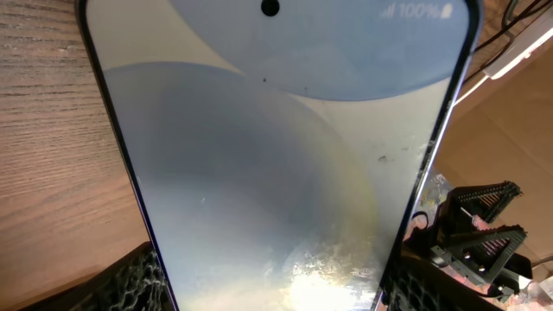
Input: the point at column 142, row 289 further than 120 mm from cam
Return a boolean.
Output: False
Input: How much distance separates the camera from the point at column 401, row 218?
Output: It's roughly 74 mm from the lens.
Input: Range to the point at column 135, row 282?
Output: Somewhere near 76 mm.
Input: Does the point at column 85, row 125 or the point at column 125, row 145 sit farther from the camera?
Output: That would be the point at column 85, row 125.
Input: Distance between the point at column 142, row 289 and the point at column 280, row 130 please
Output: That's roughly 62 mm.
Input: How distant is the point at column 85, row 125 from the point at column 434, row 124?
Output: Roughly 146 mm in a straight line.
